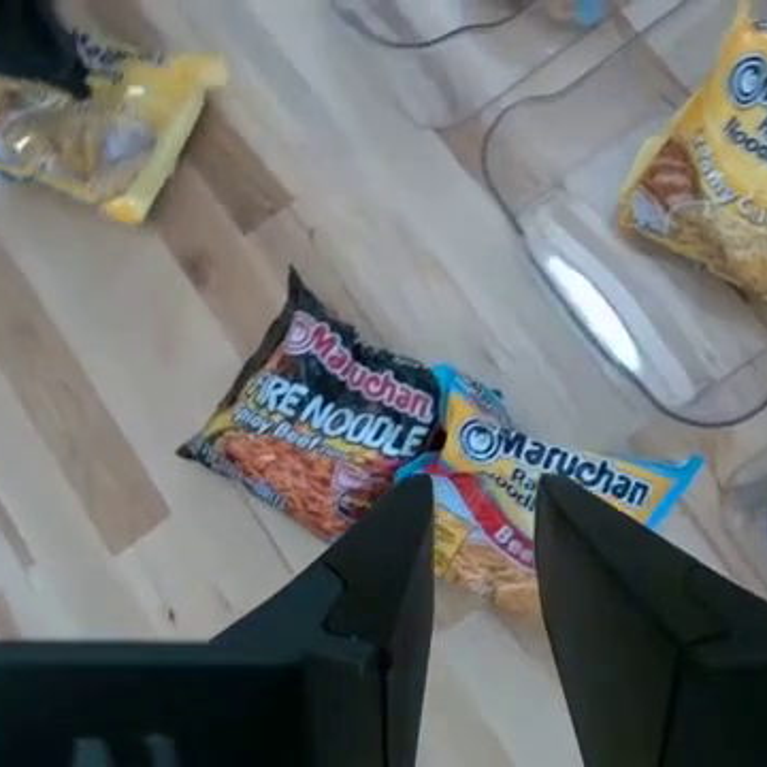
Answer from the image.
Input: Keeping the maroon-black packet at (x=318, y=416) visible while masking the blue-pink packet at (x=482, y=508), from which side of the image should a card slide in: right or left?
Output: Right.
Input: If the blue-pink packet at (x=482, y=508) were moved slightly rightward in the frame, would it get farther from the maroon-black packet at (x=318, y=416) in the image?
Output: Yes.
